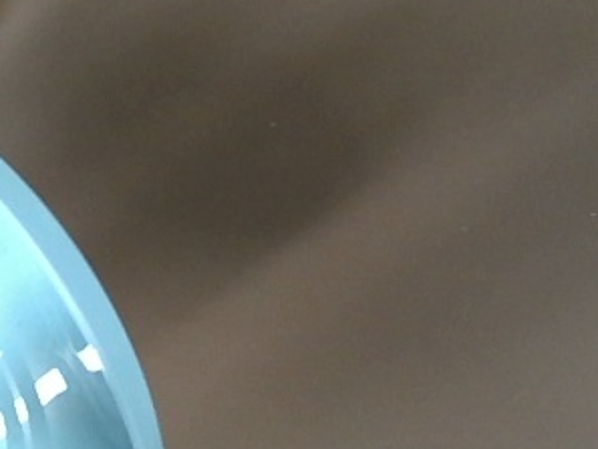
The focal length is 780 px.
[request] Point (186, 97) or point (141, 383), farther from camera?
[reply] point (186, 97)
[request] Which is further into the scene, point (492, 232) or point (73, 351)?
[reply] point (492, 232)
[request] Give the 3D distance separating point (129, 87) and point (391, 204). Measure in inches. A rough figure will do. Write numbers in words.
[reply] seven inches
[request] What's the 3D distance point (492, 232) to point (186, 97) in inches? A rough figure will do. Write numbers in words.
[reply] eight inches
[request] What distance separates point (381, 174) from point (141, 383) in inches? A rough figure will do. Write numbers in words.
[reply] fourteen inches
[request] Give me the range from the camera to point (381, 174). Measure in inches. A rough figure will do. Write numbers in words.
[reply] nineteen inches
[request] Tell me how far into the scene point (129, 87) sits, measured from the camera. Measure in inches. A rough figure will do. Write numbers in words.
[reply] eighteen inches
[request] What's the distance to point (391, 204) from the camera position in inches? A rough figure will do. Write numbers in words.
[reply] nineteen inches
